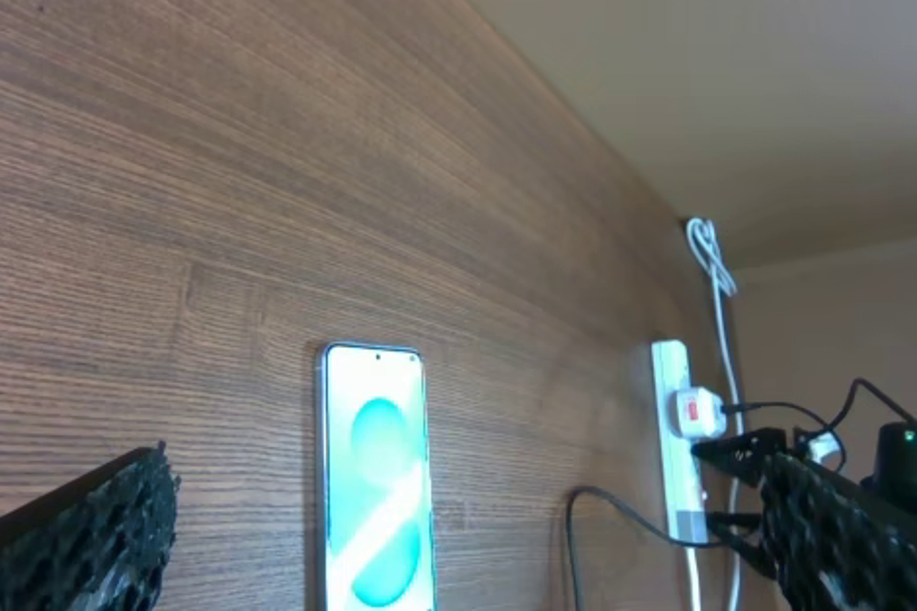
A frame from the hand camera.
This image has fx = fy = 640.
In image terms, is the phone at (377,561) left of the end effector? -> yes
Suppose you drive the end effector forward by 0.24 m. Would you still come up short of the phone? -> no
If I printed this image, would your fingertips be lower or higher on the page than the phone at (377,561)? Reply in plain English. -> The fingertips are higher in the image.
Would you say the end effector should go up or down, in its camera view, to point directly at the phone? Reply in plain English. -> Down, in its own frame.
